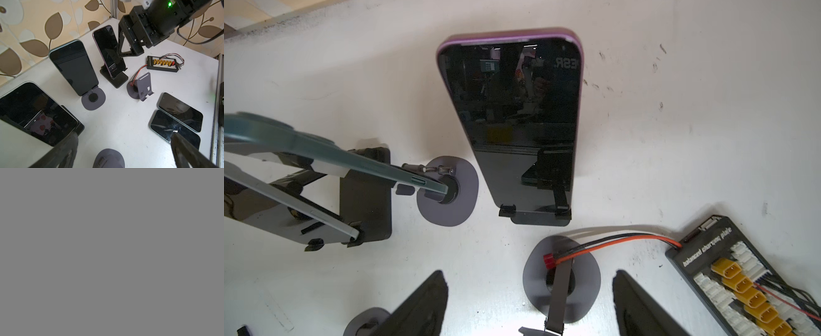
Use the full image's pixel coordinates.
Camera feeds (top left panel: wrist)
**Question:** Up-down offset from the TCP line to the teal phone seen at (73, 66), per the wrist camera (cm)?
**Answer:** 2.1 cm up.

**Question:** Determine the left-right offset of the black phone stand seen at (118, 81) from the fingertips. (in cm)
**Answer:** 2.2 cm left.

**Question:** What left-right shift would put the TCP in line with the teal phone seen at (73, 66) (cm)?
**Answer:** 11.9 cm left.

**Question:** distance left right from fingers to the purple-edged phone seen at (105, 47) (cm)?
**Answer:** 5.6 cm left.

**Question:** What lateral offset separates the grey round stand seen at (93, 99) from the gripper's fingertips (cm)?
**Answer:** 11.0 cm left.

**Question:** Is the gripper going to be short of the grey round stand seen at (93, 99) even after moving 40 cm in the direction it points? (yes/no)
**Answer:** No.

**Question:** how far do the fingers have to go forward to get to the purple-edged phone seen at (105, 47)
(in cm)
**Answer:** 24.7 cm.

